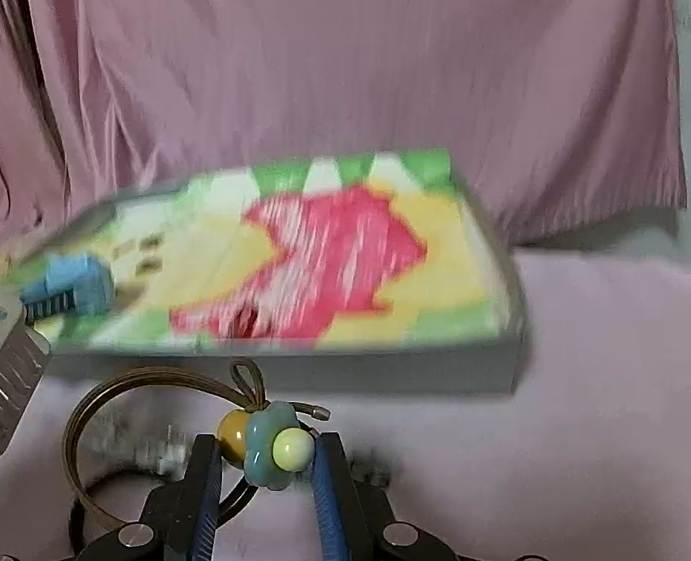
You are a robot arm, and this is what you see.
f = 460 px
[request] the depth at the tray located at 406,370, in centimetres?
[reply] roughly 19.0 centimetres
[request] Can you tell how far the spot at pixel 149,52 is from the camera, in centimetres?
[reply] roughly 88.8 centimetres
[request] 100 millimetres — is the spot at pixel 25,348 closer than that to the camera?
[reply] nope
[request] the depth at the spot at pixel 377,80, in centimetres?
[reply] roughly 92.2 centimetres
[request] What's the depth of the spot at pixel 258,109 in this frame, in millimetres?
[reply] roughly 956 millimetres
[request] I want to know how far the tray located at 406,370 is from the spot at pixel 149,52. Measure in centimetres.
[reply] roughly 101.0 centimetres
